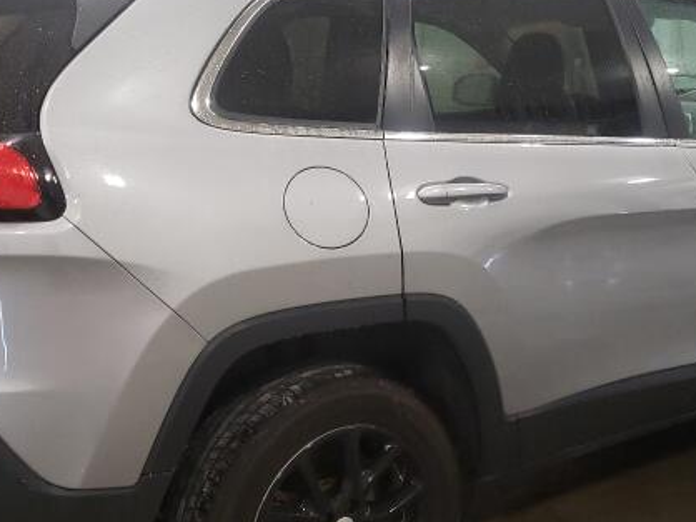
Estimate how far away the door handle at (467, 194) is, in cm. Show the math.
Edges: (416, 195), (508, 189)
Physical size: about 20.6 cm
Size in the image = sqrt((508 - 416)^2 + (195 - 189)^2) = 92 px
Focal length: about 1000 px
Depth = focal length * physical size / size in the image = 1000 * 20.6 / 92 = 223.9 cm
